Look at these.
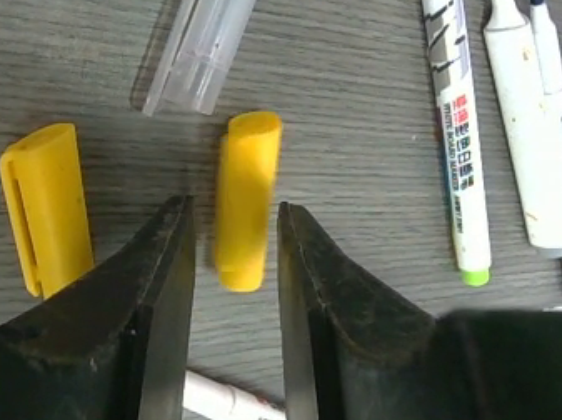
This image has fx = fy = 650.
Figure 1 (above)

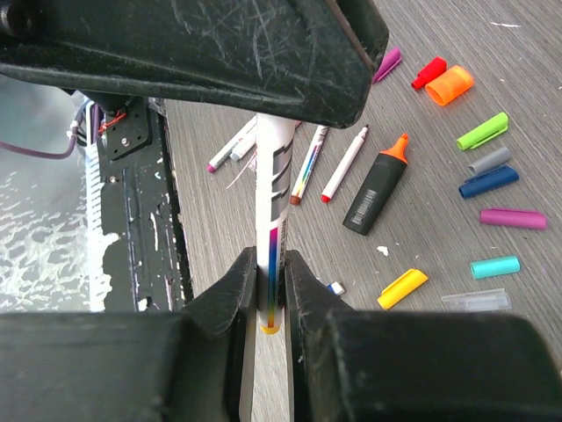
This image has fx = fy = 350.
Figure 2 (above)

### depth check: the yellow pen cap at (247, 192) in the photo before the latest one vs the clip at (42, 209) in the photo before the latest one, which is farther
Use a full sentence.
In terms of distance to the camera, between the yellow pen cap at (247, 192) in the photo before the latest one and the clip at (42, 209) in the photo before the latest one the larger belongs to the yellow pen cap.

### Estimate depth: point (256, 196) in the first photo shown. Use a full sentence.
From where the picture was taken, point (256, 196) in the first photo shown is about 6 inches away.

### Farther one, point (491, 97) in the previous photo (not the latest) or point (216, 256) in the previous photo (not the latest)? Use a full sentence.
Of point (491, 97) in the previous photo (not the latest) and point (216, 256) in the previous photo (not the latest), the one with the larger depth is point (491, 97) in the previous photo (not the latest).

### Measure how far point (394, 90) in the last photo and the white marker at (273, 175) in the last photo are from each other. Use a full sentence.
The distance of point (394, 90) in the last photo from the white marker at (273, 175) in the last photo is about 12 inches.

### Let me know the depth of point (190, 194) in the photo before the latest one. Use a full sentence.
The camera depth at point (190, 194) in the photo before the latest one is 6 inches.

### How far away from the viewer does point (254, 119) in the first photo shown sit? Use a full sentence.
The distance from the camera to point (254, 119) in the first photo shown comes out to 6 inches.

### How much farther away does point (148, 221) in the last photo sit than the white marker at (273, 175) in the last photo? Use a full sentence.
Taking the white marker at (273, 175) in the last photo as the reference, point (148, 221) in the last photo is farther away by 12 inches.

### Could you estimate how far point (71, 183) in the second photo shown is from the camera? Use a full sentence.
The camera is separated from point (71, 183) in the second photo shown by 19 inches.

